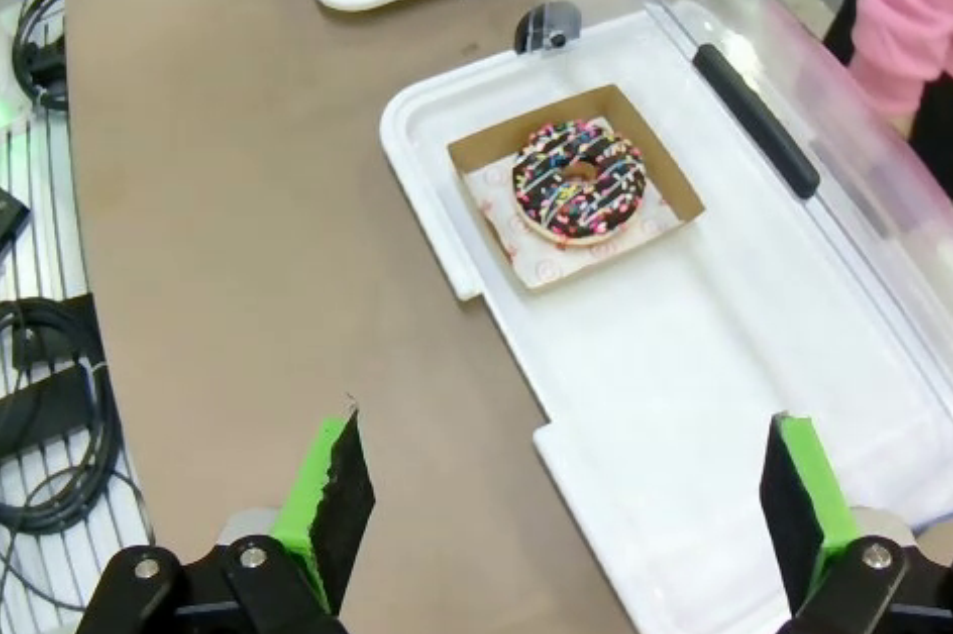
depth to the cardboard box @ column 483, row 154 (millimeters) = 529
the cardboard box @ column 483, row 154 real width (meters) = 0.138
